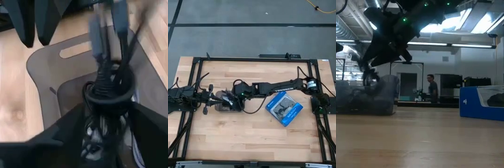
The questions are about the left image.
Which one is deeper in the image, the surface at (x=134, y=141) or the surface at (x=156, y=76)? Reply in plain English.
That would be the surface at (x=156, y=76).

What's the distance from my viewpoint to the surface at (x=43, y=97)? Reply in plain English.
Close to 25.9cm.

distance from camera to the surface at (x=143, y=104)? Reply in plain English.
Close to 21.9cm.

